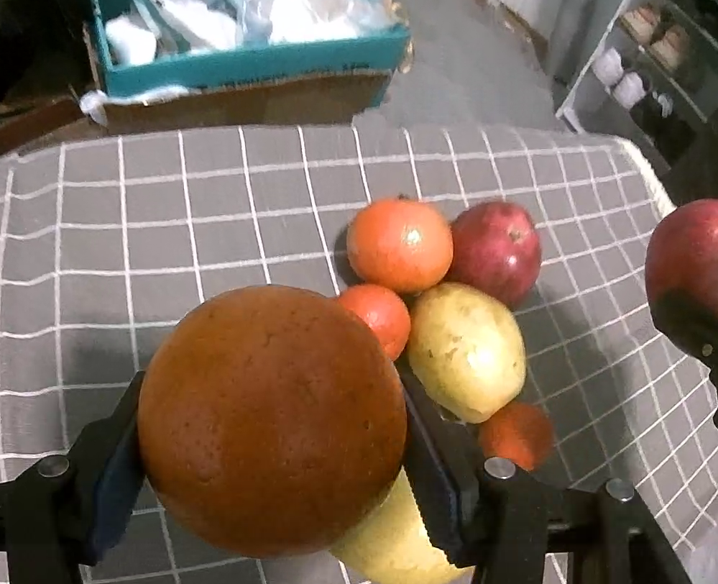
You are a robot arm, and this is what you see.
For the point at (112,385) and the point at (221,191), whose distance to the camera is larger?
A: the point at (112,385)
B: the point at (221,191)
B
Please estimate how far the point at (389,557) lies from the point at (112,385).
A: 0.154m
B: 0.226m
A
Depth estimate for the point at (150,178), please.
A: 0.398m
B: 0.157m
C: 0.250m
C
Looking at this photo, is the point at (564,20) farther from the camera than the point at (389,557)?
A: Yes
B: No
A
